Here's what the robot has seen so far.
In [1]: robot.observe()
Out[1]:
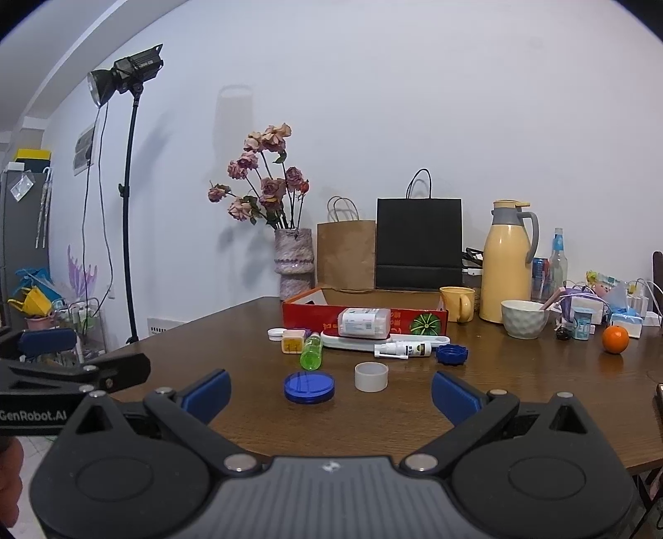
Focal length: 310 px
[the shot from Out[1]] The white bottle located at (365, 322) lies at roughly 50.6 centimeters from the camera.
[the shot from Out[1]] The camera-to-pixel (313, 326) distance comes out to 60.7 centimeters.
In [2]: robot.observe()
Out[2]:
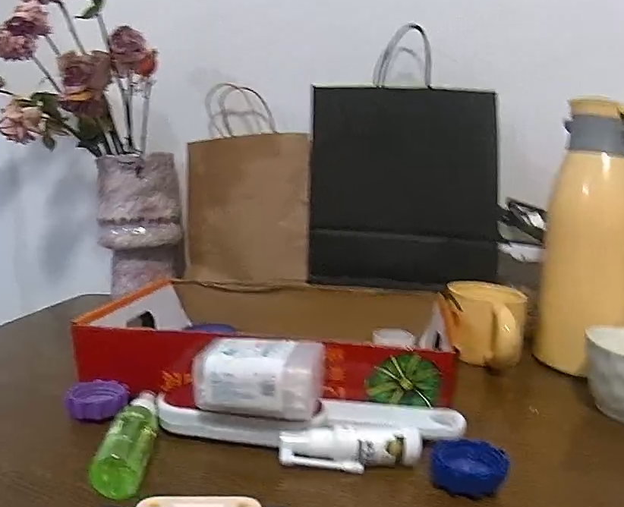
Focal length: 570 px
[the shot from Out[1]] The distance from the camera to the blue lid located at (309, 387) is 37.7 centimeters.
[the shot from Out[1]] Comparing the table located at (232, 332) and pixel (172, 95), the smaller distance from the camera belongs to the table located at (232, 332).
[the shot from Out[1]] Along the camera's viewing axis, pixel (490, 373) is 41.6 centimeters out.
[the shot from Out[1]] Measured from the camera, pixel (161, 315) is 137.1 centimeters away.
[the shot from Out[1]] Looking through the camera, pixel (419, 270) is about 85.6 centimeters away.
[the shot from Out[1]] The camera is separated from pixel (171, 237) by 126.8 centimeters.
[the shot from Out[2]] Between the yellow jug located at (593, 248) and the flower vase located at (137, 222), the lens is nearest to the yellow jug.
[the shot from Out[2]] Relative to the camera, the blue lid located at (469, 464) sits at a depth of 33.7 centimeters.
